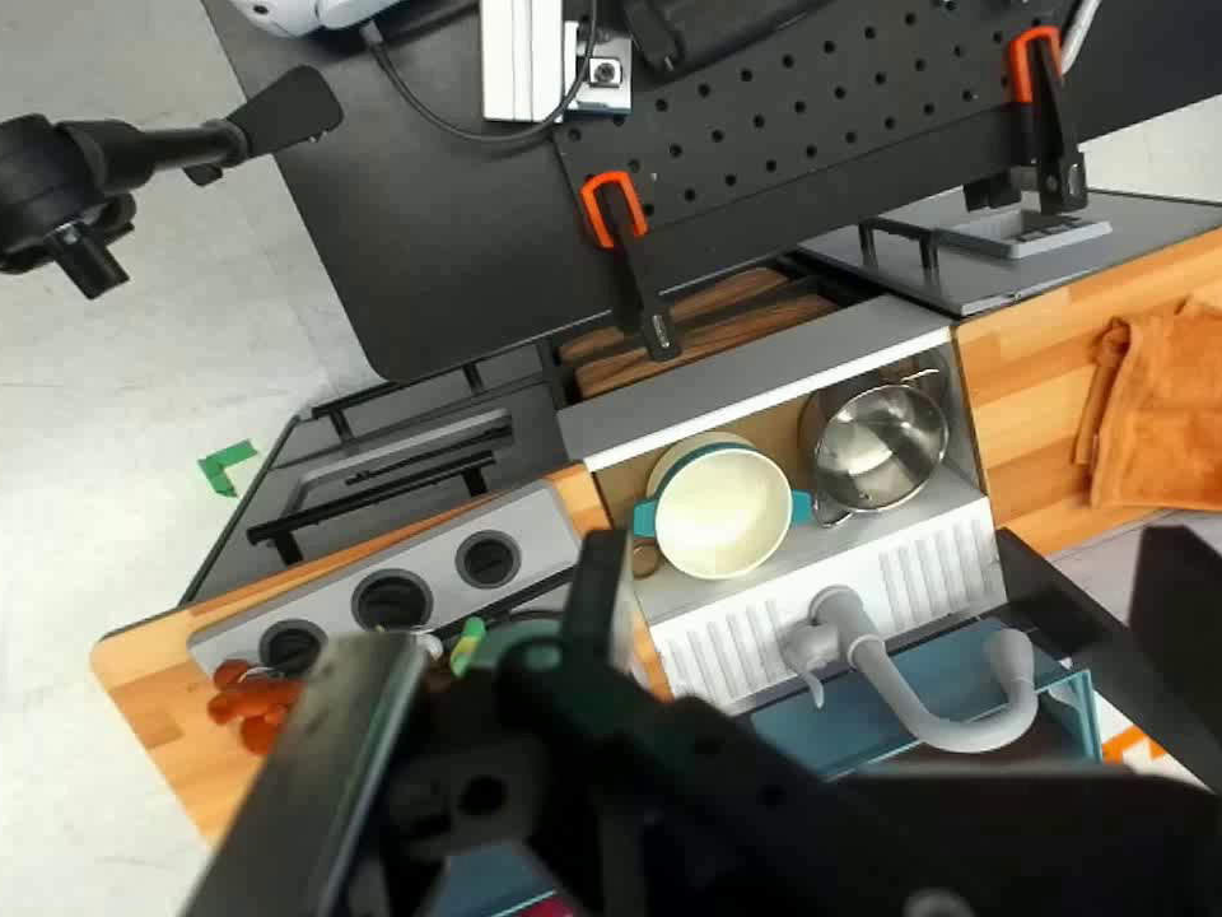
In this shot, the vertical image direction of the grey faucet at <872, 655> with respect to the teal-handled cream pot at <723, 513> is down.
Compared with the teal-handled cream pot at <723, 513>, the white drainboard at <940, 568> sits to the right in the photo.
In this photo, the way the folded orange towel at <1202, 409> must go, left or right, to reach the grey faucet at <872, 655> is left.
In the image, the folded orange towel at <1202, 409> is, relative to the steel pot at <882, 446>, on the right.
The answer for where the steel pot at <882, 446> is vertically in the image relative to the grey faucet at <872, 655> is up.
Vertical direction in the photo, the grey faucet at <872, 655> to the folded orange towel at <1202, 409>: up.
